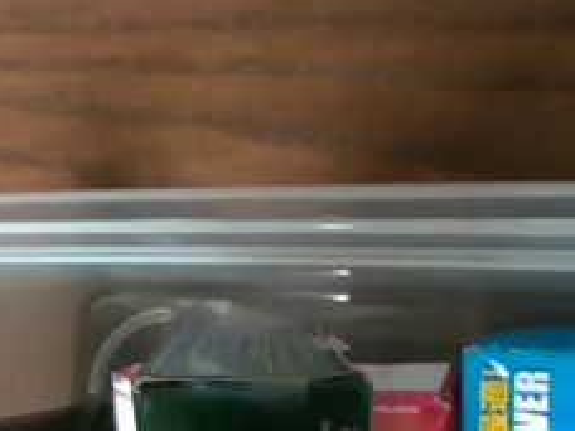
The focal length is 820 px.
### The point at 97,371 — depth?
21.1 centimeters.

### The point at 61,129 — depth?
22.6 centimeters.

### The point at 89,59 — depth?
22.6 centimeters.

### The point at 525,104 — depth?
19.1 centimeters.

### The point at 11,3 — depth?
23.6 centimeters.

### The point at 349,321 — depth?
19.4 centimeters.

### What's the depth to the point at 281,91?
20.9 centimeters.

### How far apart, point to point, are the point at 349,321 and the point at 89,59?
10.1 centimeters.

